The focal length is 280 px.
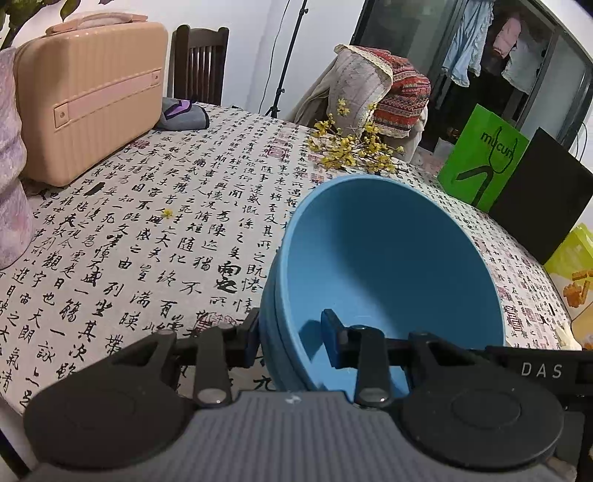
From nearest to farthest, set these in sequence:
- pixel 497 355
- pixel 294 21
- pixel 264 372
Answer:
1. pixel 497 355
2. pixel 264 372
3. pixel 294 21

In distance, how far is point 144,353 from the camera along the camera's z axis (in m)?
0.078

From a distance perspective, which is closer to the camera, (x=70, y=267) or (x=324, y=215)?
(x=324, y=215)

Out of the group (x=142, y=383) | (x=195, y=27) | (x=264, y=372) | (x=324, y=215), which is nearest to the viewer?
(x=142, y=383)

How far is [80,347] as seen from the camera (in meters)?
0.186

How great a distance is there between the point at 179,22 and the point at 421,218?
91.9 cm

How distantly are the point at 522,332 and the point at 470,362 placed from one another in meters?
0.473

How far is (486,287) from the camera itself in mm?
151

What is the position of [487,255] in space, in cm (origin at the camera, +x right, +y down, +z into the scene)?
(42.5, 1.9, 50.3)

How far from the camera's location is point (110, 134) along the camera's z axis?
36.0cm

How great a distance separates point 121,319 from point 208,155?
1.134 feet

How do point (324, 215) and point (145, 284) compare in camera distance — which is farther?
point (145, 284)

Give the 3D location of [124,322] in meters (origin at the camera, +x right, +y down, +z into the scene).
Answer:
(-0.161, 0.071, 0.220)

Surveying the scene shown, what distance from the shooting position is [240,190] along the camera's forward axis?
415 mm

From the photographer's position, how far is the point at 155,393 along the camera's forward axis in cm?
5.4

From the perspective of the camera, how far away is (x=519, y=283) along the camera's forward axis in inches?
18.40

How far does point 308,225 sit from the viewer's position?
15.3cm

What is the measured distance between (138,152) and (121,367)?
0.480 m

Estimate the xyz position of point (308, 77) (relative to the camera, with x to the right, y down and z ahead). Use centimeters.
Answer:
(9.5, -112.1, 158.7)

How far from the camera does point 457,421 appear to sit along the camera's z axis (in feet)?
0.143

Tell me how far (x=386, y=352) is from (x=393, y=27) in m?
2.199

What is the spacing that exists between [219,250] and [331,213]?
19.4cm

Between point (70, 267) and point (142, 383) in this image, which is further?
point (70, 267)
